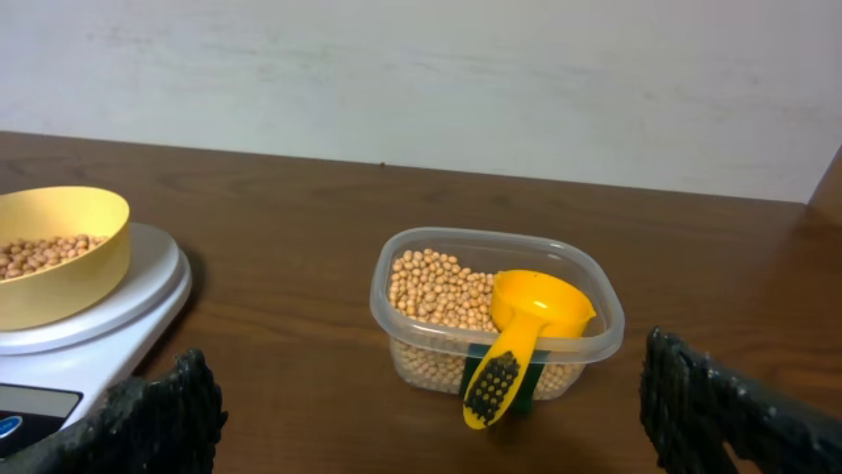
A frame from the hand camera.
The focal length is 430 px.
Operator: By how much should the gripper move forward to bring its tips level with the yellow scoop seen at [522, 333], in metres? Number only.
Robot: 0.122
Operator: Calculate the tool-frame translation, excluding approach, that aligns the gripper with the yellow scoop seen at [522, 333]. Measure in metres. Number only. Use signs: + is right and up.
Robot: 0.058, -0.078
